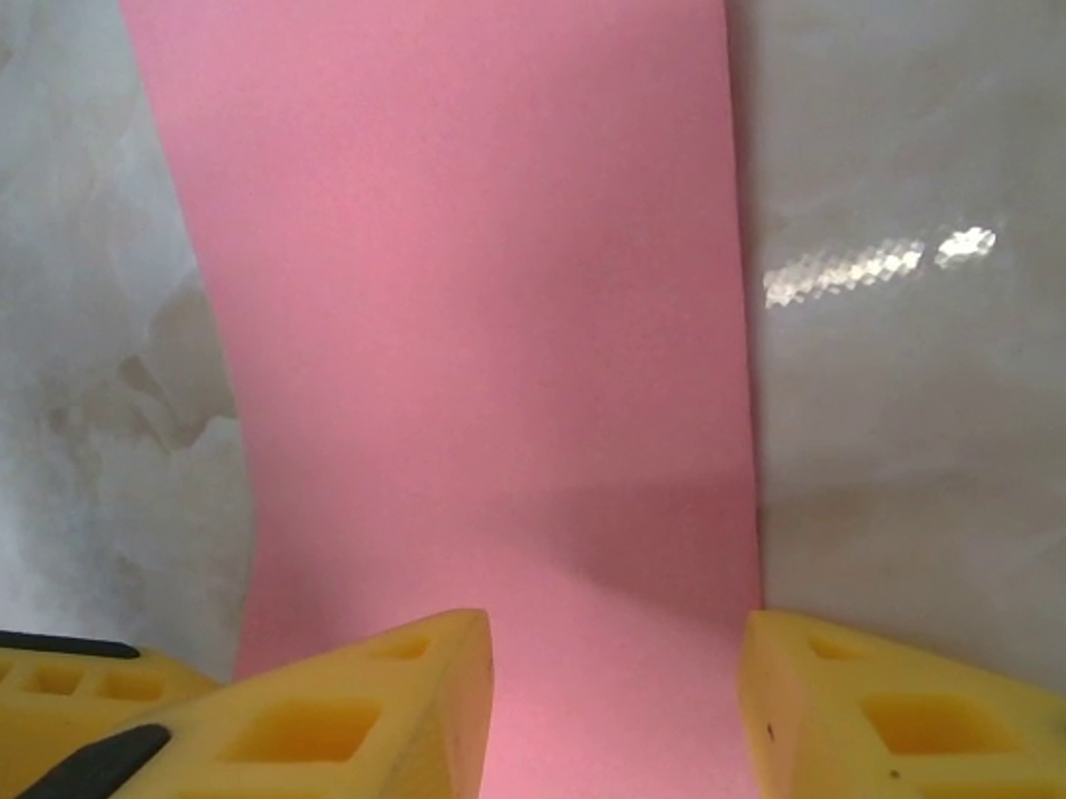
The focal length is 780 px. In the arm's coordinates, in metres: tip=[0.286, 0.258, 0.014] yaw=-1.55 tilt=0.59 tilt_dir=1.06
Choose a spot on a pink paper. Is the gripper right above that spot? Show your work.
Pink paper: pixel (436, 91)
Going straight down, the gripper lands at: (649, 620)
Offset right in the image ≈ -0.031 m
Offset up in the image ≈ 0.068 m
Image right, in the arm's axes = (cos(yaw), sin(yaw)) = (cos(-1.55), sin(-1.55)) = (0.021, -1.000)
Image up, in the arm's axes = (-sin(yaw), cos(yaw)) = (1.000, 0.021)
Move = offset right * image right + offset up * image up = -0.031 * (0.021, -1.000) + 0.068 * (1.000, 0.021) = (0.067, 0.032) m
Goal = tip + move = (0.286, 0.258) + (0.067, 0.032) = (0.353, 0.290) m
Length of the move = sqrt(0.067^2 + 0.032^2) = 0.074 m
Lined up (within 0.02 m)? 0.074 >= 0.02, so no
